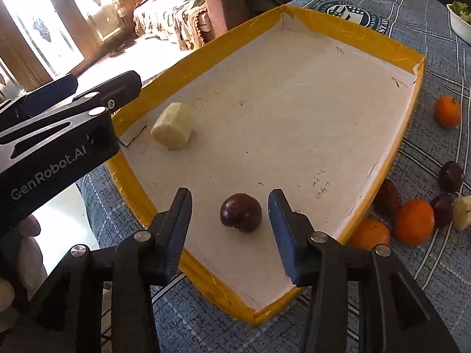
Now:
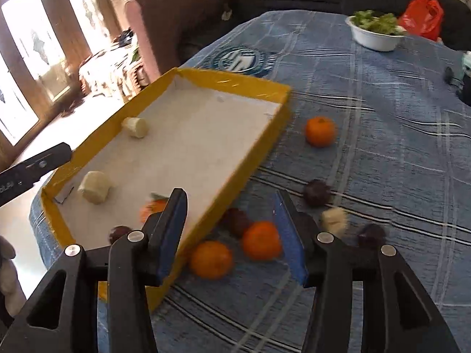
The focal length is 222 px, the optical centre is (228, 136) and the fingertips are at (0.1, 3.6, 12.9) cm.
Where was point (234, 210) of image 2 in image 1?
[388, 183]
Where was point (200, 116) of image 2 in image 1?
[321, 63]
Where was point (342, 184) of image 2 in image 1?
[464, 172]
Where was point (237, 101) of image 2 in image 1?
[360, 57]
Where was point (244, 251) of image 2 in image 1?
[399, 233]
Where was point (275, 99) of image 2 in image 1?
[403, 65]
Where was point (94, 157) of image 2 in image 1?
[177, 92]
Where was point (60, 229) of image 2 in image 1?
[126, 179]
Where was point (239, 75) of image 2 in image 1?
[364, 28]
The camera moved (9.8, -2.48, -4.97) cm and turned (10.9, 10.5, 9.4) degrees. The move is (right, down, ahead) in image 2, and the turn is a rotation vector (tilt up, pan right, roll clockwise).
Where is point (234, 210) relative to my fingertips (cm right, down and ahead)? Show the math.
In image 1: (388, 183)
Lens distortion: too large to triangulate
Estimated depth ≈ 20.2 cm
Right of the camera ≈ 0.5 cm
Down from the camera ≈ 7.0 cm
Offset = (right, down, depth) - fingertips = (0.5, 7.0, 20.2) - (0.1, 3.6, 12.9) = (0.4, 3.4, 7.3) cm
Between the fingers? no
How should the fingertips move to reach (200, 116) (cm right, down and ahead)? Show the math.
In image 1: (321, 63)
Lens distortion: too large to triangulate
Estimated depth ≈ 33.2 cm
Right of the camera = (x - centre x) * depth / focal length = (200 - 228) * 33.2 / 222 = -4.2 cm
Down from the camera = (y - centre y) * depth / focal length = (116 - 136) * 33.2 / 222 = -3.0 cm
Offset = (right, down, depth) - fingertips = (-4.2, -3.0, 33.2) - (0.1, 3.6, 12.9) = (-4.3, -6.6, 20.3) cm
Between the fingers? no
